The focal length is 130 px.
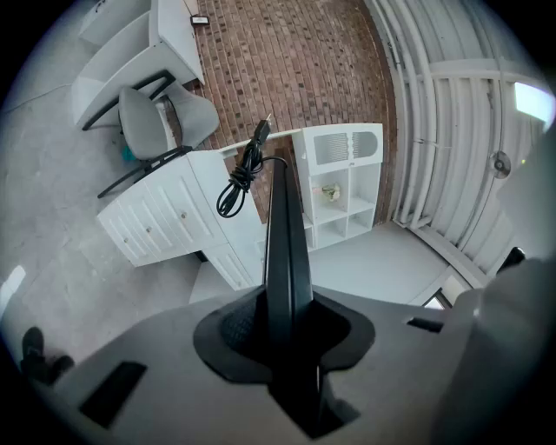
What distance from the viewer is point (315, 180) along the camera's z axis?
1.071 metres

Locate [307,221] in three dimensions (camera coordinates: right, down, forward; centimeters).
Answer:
(24.9, -0.1, 113.4)

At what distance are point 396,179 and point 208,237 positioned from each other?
6.948 ft

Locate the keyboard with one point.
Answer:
[286, 252]

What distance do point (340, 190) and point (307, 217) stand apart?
381 millimetres

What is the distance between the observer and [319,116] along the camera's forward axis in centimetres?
91.0

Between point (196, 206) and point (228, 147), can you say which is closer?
point (196, 206)

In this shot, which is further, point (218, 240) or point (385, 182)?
point (385, 182)

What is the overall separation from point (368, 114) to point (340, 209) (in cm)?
100.6

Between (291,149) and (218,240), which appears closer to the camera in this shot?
(218,240)

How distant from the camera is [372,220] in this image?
1172mm

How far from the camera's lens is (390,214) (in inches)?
63.50

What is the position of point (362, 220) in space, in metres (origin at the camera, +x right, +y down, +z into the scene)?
(0.931, -0.011, 1.313)

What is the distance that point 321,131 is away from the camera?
70.1 cm

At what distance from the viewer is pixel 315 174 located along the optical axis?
2.747 feet

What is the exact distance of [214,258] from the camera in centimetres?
60.6

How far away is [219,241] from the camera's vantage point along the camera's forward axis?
1.829ft

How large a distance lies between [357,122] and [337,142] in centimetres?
57.7
